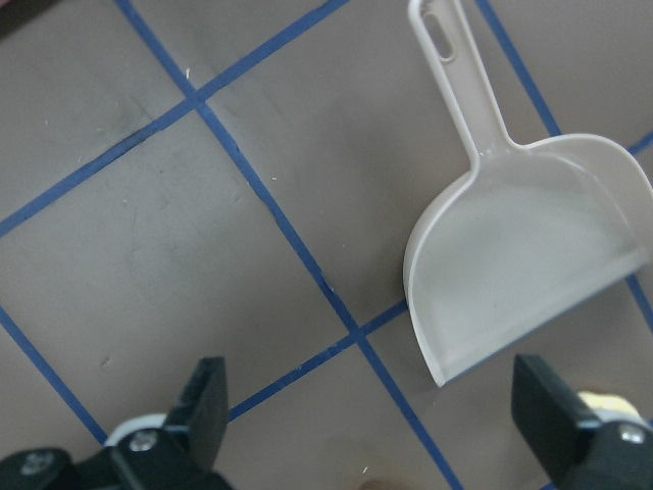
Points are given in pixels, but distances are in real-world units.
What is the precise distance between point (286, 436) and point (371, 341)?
4.63 inches

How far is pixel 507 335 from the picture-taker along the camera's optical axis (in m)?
0.43

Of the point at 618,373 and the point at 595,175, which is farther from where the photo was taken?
the point at 618,373

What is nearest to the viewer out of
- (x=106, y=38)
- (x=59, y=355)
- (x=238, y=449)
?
(x=106, y=38)

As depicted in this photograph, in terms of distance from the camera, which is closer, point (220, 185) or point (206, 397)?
point (206, 397)

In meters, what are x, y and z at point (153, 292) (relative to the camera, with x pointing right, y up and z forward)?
(-0.153, -0.041, 0.403)

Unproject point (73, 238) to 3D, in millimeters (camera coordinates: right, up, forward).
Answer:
(-214, 4, 391)

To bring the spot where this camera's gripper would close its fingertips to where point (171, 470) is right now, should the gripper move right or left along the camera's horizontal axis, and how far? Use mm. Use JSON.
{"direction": "left", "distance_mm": 40}

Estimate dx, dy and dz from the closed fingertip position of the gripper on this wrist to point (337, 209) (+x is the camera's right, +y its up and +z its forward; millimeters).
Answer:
(-9, 67, 245)

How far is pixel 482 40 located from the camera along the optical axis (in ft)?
1.28

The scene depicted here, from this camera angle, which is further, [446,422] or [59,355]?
[446,422]

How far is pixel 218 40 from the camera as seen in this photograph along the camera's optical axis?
37.5cm

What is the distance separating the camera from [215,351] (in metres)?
0.42

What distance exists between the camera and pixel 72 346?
15.95 inches

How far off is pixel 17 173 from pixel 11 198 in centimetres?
2.1

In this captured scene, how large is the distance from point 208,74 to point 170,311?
0.653 feet

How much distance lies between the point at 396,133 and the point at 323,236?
105 mm

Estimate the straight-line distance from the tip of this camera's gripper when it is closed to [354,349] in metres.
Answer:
0.27

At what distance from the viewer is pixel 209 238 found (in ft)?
1.31

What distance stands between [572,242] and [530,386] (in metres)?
0.34

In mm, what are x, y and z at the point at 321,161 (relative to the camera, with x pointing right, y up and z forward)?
(-11, 68, 397)

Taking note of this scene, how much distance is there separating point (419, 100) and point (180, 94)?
19.4cm

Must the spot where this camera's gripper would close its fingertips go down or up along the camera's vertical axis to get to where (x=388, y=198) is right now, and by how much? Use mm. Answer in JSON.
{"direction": "up", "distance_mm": 77}

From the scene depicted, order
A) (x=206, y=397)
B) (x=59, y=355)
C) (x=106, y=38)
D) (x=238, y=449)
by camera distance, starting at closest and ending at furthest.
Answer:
(x=206, y=397)
(x=106, y=38)
(x=59, y=355)
(x=238, y=449)

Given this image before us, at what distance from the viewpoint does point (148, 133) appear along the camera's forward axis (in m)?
0.38

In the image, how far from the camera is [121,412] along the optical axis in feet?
1.37

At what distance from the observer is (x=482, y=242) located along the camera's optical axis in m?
0.42
